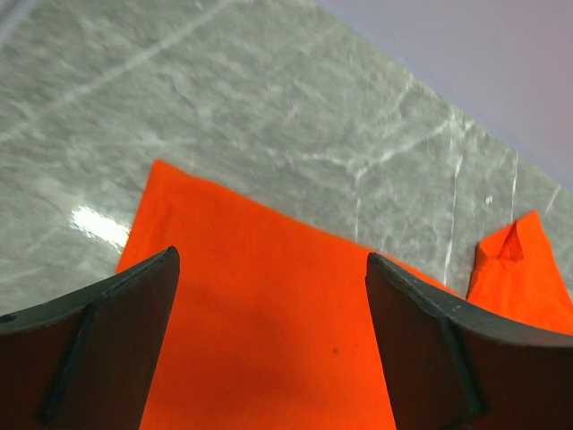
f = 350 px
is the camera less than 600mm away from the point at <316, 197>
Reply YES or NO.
YES
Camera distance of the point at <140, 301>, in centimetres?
11.0
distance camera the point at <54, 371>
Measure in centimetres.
7.0
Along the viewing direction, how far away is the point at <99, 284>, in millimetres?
103
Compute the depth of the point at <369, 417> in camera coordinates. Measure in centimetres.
33.4
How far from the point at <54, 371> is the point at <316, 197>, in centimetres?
29.4
